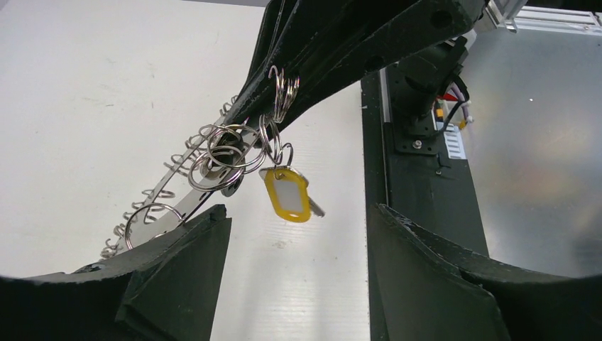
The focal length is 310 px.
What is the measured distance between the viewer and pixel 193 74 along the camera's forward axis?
53.4 centimetres

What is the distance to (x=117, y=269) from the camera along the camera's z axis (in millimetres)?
72

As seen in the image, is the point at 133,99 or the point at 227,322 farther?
the point at 133,99

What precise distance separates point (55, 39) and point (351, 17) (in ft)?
2.16

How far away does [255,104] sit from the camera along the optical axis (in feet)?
0.51

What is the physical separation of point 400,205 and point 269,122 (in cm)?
33.0

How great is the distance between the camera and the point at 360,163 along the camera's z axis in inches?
18.44

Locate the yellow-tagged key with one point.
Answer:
(287,194)

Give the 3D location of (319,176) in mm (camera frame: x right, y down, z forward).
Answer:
(21, 5, 454)

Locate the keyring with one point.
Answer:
(195,183)

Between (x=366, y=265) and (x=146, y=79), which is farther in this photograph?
(x=146, y=79)

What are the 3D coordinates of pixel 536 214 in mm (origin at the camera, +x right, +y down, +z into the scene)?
(338, 60, 445)

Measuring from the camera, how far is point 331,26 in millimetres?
136

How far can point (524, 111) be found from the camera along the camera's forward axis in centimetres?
54.1

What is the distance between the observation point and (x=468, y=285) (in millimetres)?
63

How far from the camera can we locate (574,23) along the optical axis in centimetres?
67.8

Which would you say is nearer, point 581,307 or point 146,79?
point 581,307

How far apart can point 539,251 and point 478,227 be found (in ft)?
0.28

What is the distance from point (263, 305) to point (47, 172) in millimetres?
358
